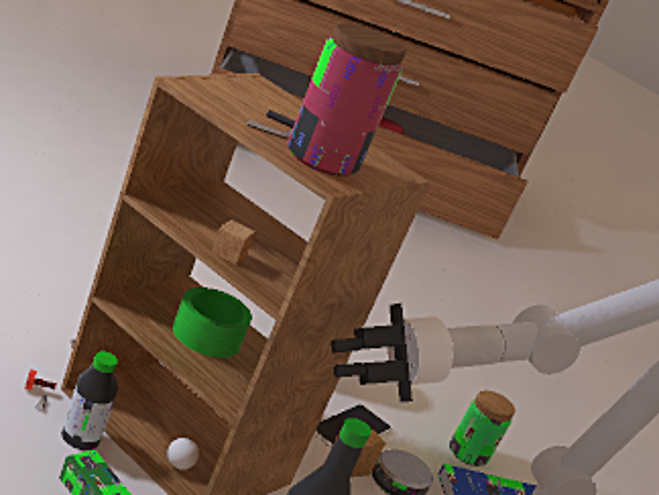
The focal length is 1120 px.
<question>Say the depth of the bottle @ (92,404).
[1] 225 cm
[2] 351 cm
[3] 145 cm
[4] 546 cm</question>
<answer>3</answer>
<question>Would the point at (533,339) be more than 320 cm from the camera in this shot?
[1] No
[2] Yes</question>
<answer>1</answer>
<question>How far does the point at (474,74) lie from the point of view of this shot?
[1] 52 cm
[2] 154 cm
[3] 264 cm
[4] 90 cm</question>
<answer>3</answer>
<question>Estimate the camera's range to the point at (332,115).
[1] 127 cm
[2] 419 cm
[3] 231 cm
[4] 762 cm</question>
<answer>1</answer>
